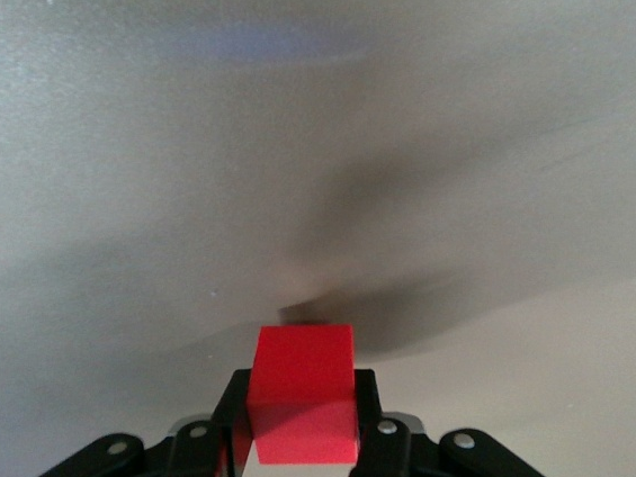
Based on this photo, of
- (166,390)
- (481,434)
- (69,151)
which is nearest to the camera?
(481,434)

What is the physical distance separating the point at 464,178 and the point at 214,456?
0.105 m

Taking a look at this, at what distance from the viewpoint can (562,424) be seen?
21.1 centimetres

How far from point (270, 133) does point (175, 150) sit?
0.030 metres

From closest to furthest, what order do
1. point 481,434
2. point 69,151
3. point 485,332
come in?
point 481,434, point 69,151, point 485,332

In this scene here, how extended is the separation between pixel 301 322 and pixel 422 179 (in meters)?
0.075

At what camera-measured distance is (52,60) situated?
0.388 feet

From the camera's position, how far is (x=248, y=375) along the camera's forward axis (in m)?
0.153

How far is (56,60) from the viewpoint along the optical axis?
0.118 metres

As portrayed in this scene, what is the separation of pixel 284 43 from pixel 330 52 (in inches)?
0.48

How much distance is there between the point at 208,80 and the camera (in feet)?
0.394

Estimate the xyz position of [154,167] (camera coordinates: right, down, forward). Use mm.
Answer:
(-51, -22, 136)

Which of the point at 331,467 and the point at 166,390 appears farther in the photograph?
the point at 331,467

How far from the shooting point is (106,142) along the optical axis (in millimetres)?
132

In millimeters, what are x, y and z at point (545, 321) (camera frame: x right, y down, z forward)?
(90, 33, 170)

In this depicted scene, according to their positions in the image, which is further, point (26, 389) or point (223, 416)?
point (26, 389)

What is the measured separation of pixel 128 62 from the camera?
11.8 cm

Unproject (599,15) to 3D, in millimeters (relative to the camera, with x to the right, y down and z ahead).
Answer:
(71, -57, 107)

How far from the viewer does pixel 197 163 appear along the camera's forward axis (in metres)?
0.135

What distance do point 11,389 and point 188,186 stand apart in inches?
5.82

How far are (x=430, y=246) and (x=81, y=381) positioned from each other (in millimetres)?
167

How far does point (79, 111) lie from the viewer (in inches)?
4.99

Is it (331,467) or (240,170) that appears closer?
(240,170)
